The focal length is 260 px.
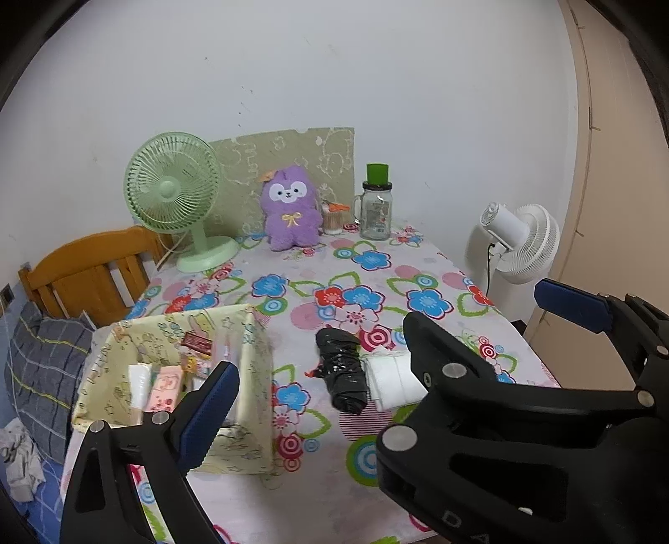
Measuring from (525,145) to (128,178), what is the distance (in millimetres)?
1219

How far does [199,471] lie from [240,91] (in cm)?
76.3

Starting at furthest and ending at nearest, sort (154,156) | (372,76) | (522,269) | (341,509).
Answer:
1. (522,269)
2. (372,76)
3. (154,156)
4. (341,509)

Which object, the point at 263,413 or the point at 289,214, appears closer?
the point at 263,413

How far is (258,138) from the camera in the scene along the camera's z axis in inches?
22.18

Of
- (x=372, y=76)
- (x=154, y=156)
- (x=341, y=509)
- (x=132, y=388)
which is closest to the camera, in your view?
(x=341, y=509)

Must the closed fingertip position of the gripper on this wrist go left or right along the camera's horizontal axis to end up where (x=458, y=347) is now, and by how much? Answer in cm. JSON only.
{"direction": "right", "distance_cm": 3.8}

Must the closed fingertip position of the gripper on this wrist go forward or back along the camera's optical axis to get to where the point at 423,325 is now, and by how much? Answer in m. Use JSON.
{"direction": "back", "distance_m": 0.042}

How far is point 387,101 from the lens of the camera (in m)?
0.556

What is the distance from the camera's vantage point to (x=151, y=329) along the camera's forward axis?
252mm

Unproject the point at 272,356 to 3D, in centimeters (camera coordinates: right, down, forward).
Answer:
(-8.7, 8.6, 33.2)

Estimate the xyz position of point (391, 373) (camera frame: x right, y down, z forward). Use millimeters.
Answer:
(61, 92, 276)

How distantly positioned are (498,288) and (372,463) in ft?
3.656

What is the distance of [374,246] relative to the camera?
0.601 metres

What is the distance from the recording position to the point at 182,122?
47.9cm

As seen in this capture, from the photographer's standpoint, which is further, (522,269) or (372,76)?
(522,269)

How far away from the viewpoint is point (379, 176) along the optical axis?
549 mm

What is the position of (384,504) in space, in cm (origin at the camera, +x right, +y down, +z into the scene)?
(4.3, 19.3, 17.3)

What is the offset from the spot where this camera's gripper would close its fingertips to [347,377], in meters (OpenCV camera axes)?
(0.012, 0.058, 0.142)

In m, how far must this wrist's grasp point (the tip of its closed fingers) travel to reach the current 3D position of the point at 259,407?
0.111

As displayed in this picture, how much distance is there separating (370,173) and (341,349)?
0.434 m

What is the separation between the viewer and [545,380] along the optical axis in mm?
258

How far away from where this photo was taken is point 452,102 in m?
0.567

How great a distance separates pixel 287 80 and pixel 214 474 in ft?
2.567

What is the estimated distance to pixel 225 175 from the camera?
23.56 inches

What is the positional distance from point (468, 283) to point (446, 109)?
0.552 metres

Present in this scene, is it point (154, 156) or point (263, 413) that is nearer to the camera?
point (263, 413)
